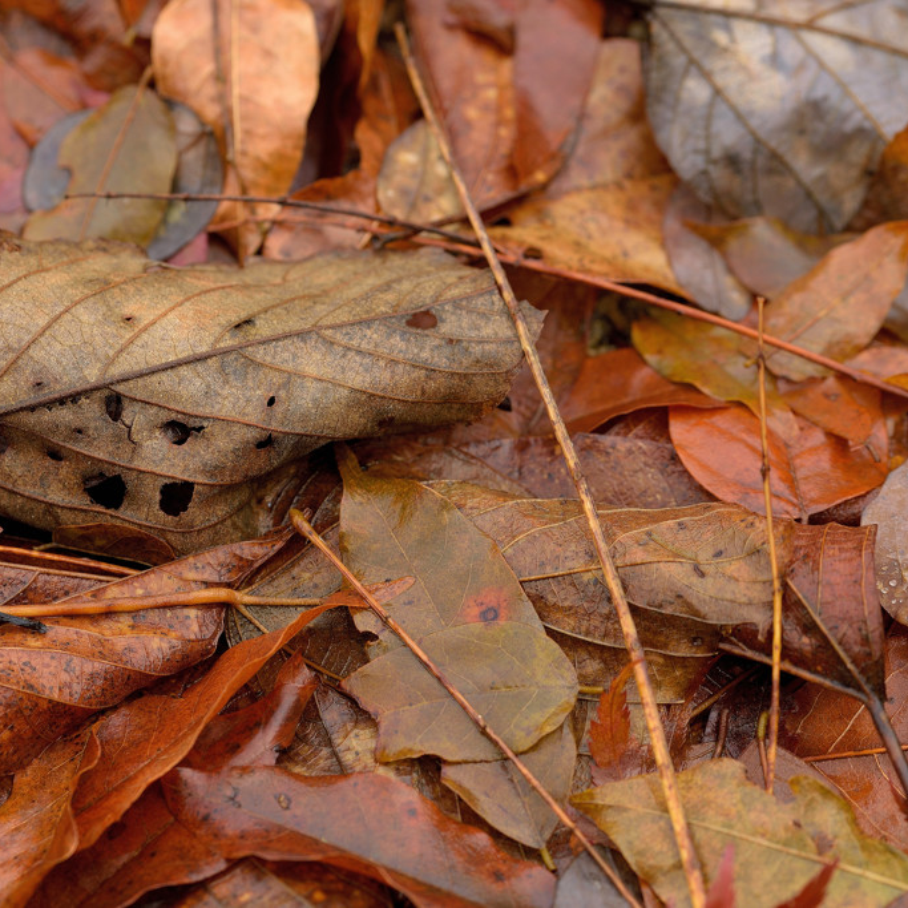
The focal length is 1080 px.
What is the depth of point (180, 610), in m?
0.154
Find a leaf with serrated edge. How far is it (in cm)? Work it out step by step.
Location: (447, 628)
Endpoints: (348, 451), (501, 755)
Apparent size = √((501 − 348)² + (755 − 451)²) = 340 px
Real size ≈ 4.6 cm
Distance = focal length × real size / apparent size = 1080 × 4.6 / 340 = 14.6 cm
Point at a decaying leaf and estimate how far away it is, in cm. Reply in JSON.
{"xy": [168, 380], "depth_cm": 15.4}
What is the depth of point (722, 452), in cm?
17.3
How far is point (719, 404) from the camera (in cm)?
17.8
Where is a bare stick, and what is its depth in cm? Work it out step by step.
Location: (769, 533)
Endpoints: (761, 297), (773, 791)
Apparent size = √((773 − 761)² + (791 − 297)²) = 494 px
Real size ≈ 6.8 cm
Distance = focal length × real size / apparent size = 1080 × 6.8 / 494 = 14.9 cm
